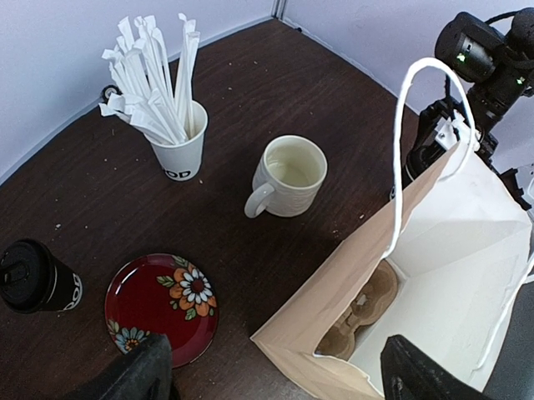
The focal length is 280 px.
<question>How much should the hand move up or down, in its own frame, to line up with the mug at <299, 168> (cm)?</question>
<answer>The TCP, moving up or down in gripper coordinates to center on the mug at <299, 168>, needs to go 3.8 centimeters down.</answer>
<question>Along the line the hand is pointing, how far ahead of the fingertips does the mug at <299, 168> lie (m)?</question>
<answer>Roughly 0.367 meters.</answer>
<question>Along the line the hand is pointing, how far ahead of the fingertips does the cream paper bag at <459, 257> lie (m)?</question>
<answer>Roughly 0.162 meters.</answer>
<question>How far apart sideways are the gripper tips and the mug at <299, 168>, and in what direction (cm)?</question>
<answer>3.4 centimeters to the right to line up with the mug at <299, 168>.</answer>
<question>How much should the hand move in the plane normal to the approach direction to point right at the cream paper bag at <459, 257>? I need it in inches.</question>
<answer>The in-plane displacement from the gripper axis to the cream paper bag at <459, 257> amounts to 8.2 inches to the right and 3.0 inches down.</answer>
